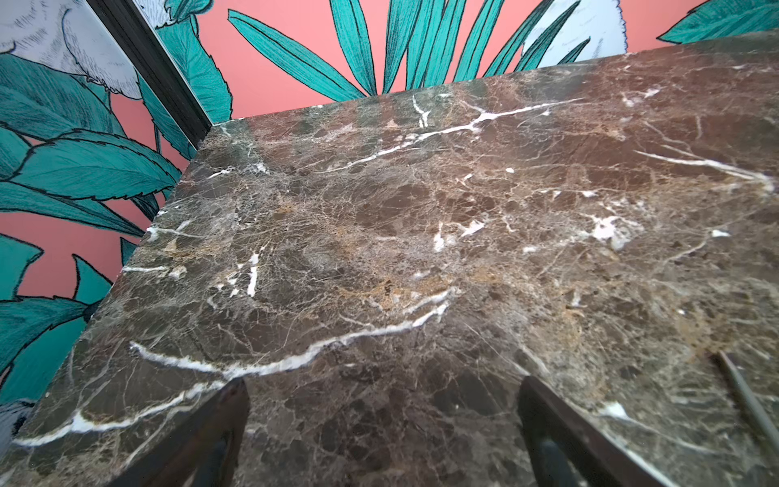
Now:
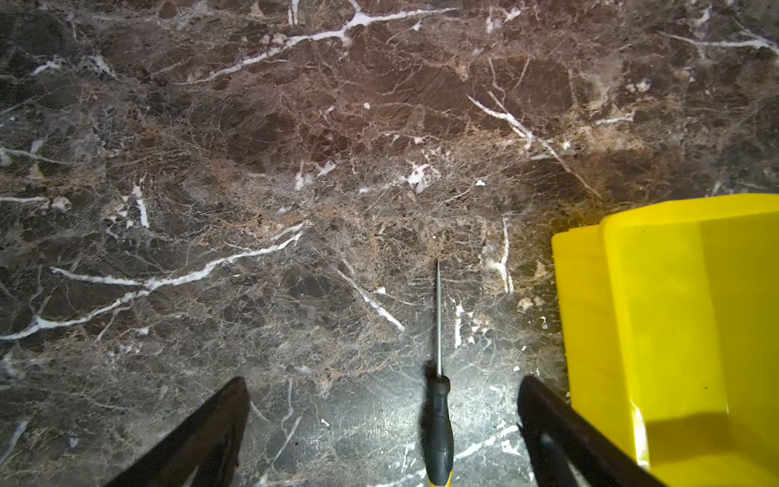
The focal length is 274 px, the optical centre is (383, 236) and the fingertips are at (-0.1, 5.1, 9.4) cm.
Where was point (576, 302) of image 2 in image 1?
out of view
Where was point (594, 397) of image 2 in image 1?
out of view
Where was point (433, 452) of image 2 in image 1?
out of view
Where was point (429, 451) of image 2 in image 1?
out of view
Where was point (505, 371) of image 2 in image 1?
out of view
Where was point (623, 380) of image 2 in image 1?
out of view
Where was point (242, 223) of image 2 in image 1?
[365, 291]
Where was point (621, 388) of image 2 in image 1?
out of view
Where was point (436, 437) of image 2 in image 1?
out of view
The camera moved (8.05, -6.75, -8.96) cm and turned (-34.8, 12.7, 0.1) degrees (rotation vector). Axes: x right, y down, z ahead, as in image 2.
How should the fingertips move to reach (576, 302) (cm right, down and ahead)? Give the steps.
In image 1: out of view, so can't triangulate
Depth ≈ 24.7 cm
Right of the camera ≈ 17.5 cm
Down from the camera ≈ 5.5 cm
From the fingertips = (right, down, depth) − fingertips = (17.5, 5.5, 24.7) − (-0.1, 5.1, 9.4) = (17.6, 0.4, 15.3) cm
If I closed now, would that point be between the fingertips? no
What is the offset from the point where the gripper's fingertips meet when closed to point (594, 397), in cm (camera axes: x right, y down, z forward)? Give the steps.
In image 1: out of view, so can't triangulate
Depth ≈ 23.3 cm
Right of the camera ≈ 18.1 cm
Down from the camera ≈ 12.9 cm
From the fingertips = (right, down, depth) − fingertips = (18.1, 12.9, 23.3) − (-0.1, 5.1, 9.4) = (18.2, 7.8, 13.9) cm
If I closed now, would that point be between the fingertips? no
